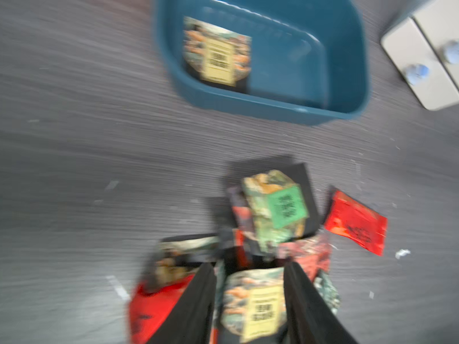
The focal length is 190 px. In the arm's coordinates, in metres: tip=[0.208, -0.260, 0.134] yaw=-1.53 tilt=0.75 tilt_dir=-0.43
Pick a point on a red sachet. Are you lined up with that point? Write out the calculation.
Red sachet: at (353, 221)
Where the gripper would land if lowered straight down: (201, 238)
Error right in the picture ≈ 0.209 m
Error up in the picture ≈ 0.012 m
Picture right, in the arm's axes = (cos(yaw), sin(yaw)) = (cos(-1.53), sin(-1.53)) = (0.041, -0.999)
Picture up, in the arm's axes = (-sin(yaw), cos(yaw)) = (0.999, 0.041)
Move = error right × picture right + error up × picture up = 0.209 × (0.041, -0.999) + 0.012 × (0.999, 0.041) = (0.021, -0.208) m
Goal = tip + move = (0.208, -0.260) + (0.021, -0.208) = (0.229, -0.468) m
Length of the move = √(0.021² + (-0.208)²) = 0.209 m
Lined up (within 0.02 m)? 0.209 ≥ 0.02, so no
